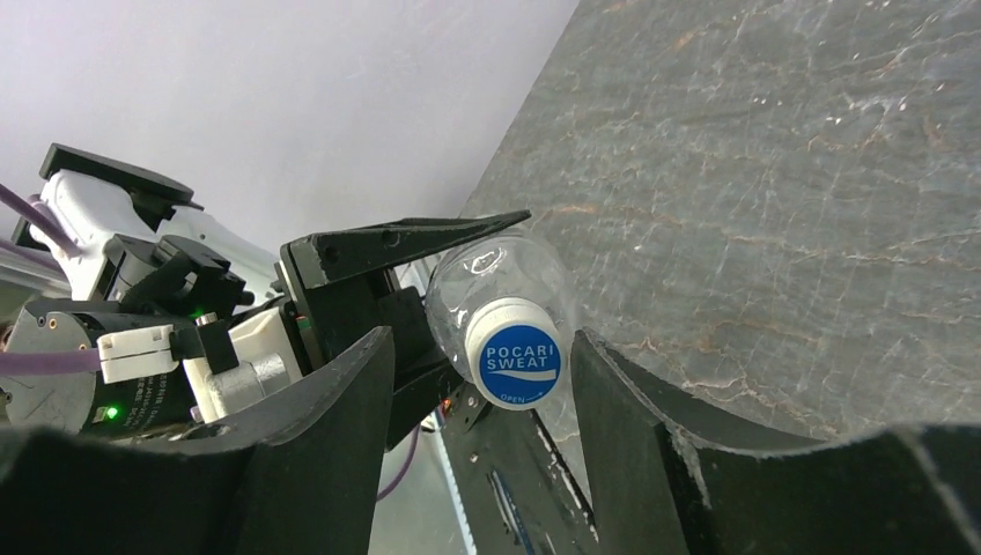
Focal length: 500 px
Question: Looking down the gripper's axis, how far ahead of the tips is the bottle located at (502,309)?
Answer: 0.9 centimeters

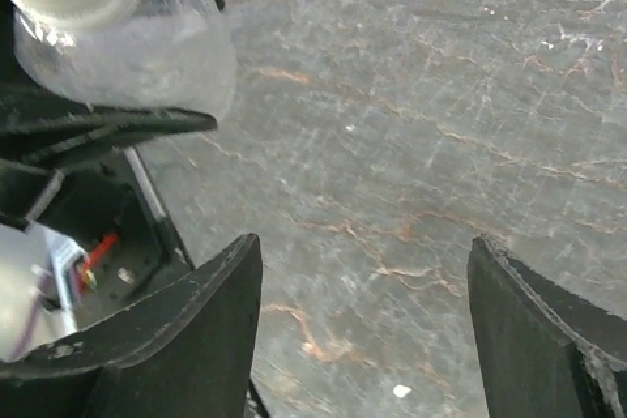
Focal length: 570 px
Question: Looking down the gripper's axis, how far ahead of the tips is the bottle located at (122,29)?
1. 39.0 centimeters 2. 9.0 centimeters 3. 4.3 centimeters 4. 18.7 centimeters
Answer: 3

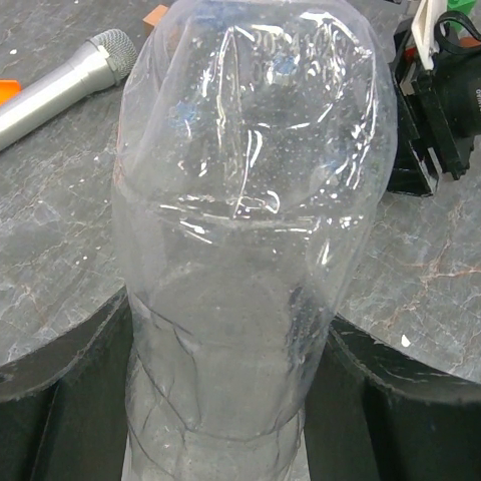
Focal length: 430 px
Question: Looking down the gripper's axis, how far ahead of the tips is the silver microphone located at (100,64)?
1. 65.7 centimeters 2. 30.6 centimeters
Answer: 2

